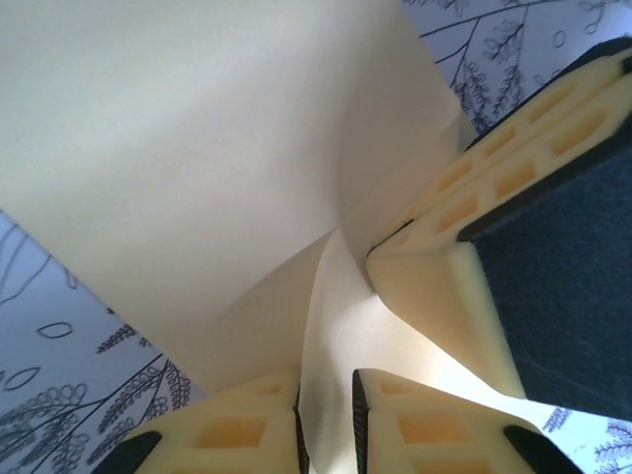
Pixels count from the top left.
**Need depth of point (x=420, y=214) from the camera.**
Around 9.2 centimetres

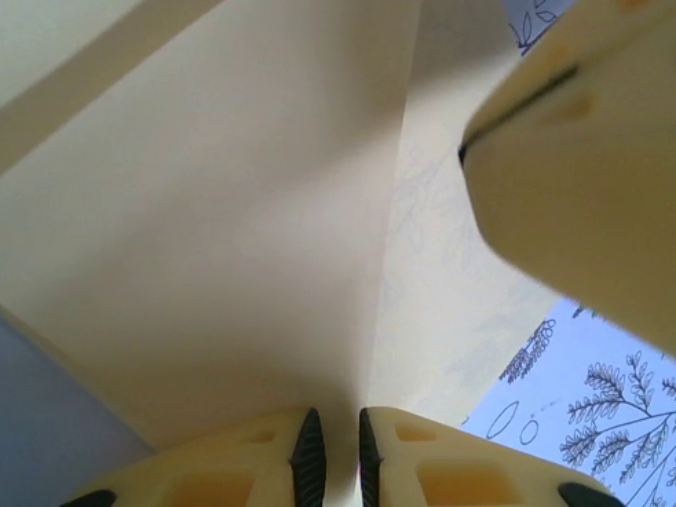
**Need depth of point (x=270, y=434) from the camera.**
Around 7.9 centimetres

